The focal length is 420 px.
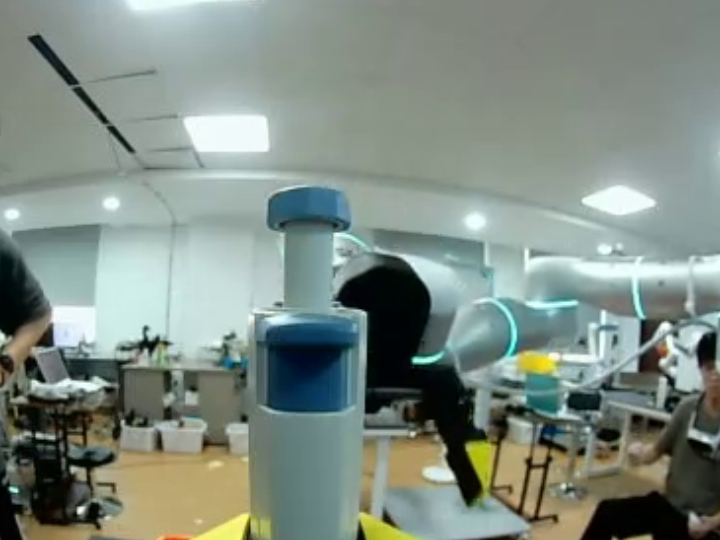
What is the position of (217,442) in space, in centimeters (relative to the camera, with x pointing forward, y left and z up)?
(355.1, 133.4, -161.2)

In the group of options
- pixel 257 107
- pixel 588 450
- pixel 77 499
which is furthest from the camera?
pixel 588 450

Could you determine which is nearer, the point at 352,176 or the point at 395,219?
the point at 352,176

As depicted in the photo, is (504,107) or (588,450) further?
(588,450)

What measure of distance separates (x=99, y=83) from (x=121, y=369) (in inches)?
104.44

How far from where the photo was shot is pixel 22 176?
307.6 centimetres

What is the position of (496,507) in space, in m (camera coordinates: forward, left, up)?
(2.257, -0.922, -1.442)

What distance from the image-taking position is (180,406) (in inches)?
141.01

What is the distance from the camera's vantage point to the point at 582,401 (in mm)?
3000

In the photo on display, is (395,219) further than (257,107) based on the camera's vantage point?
Yes

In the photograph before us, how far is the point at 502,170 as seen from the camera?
361.3 centimetres

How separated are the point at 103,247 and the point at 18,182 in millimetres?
1856

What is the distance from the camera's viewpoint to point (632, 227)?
458.1 cm

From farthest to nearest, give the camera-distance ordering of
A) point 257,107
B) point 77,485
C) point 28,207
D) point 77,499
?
point 28,207 > point 257,107 > point 77,485 > point 77,499

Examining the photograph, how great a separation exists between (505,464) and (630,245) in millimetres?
3540

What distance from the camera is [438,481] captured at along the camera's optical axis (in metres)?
2.931

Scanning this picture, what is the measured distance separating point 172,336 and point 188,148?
268.9 cm

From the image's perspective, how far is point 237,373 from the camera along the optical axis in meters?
3.682

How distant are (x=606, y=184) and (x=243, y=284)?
4.263 m

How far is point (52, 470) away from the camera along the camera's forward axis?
5.875ft

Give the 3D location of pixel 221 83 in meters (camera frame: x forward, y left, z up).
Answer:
(2.327, 0.790, 1.197)

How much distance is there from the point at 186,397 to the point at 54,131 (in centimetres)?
273.7

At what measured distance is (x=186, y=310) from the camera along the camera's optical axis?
4906mm
